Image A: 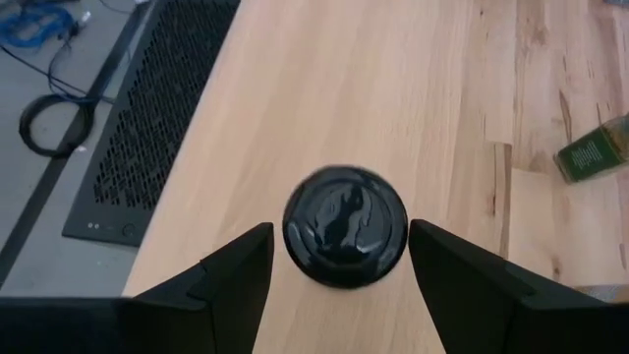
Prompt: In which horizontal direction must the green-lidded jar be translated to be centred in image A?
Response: left

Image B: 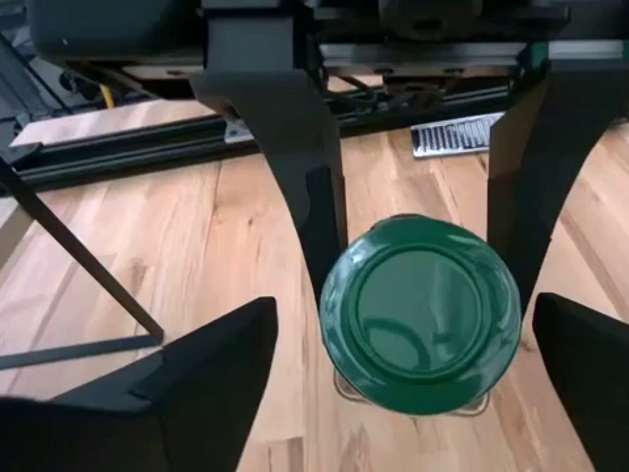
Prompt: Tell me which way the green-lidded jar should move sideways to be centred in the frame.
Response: left

